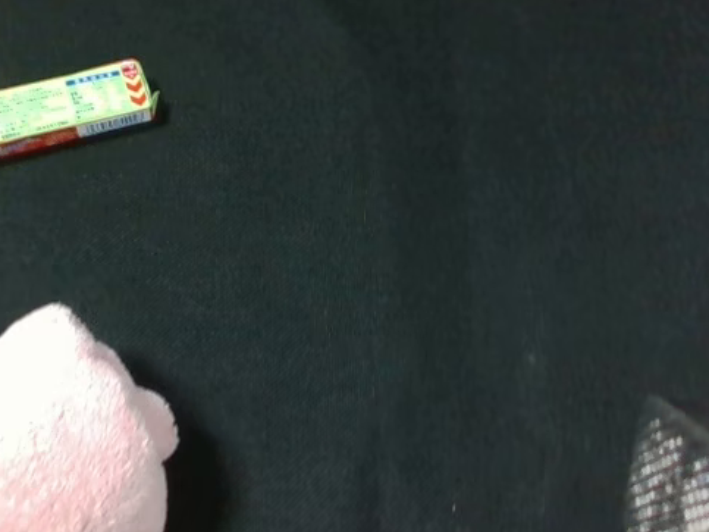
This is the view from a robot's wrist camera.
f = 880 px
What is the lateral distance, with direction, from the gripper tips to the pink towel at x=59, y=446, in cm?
7.8 left
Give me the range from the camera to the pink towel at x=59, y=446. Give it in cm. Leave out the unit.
32.8
